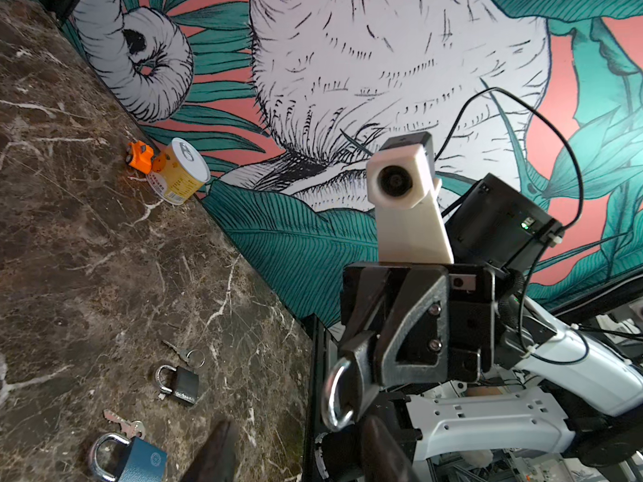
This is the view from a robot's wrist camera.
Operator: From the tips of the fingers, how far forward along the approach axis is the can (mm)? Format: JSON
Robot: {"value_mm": 403}
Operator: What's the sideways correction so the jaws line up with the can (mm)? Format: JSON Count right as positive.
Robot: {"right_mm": -170}
